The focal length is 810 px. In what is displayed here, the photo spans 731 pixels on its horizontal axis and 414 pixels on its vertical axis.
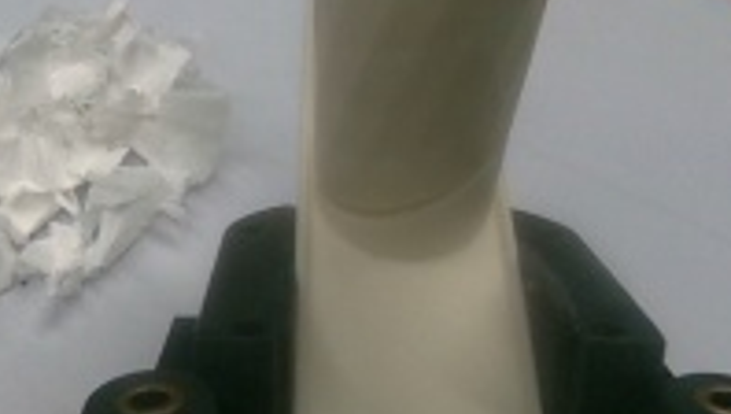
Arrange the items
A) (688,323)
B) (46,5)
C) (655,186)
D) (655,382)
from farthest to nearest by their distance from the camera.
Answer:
(46,5) > (655,186) > (688,323) > (655,382)

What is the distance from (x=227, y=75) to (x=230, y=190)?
0.188ft

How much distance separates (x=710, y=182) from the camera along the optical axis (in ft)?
0.914

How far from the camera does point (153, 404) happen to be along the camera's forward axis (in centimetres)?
7.2

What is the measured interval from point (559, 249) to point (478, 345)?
1.8 centimetres

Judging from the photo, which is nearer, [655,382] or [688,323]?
[655,382]

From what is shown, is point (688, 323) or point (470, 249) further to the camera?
point (688, 323)

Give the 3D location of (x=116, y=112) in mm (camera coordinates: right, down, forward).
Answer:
(-75, -28, 239)

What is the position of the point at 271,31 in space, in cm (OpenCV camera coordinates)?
(-3.6, -6.6, 30.8)

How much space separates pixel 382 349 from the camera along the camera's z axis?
0.286 ft

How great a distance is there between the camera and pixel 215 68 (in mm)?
290

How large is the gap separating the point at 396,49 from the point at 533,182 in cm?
19.3

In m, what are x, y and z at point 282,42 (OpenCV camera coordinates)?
(-0.031, -0.061, 0.304)

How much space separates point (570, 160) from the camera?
0.909ft

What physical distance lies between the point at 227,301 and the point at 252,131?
0.189 metres

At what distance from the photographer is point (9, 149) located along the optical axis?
227 mm

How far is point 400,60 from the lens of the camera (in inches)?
3.29

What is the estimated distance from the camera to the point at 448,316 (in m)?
0.090

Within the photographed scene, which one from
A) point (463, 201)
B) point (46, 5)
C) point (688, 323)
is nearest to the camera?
point (463, 201)

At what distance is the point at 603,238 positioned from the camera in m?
0.254

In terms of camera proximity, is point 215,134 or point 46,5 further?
point 46,5

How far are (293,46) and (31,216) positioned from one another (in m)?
0.121

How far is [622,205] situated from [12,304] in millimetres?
189
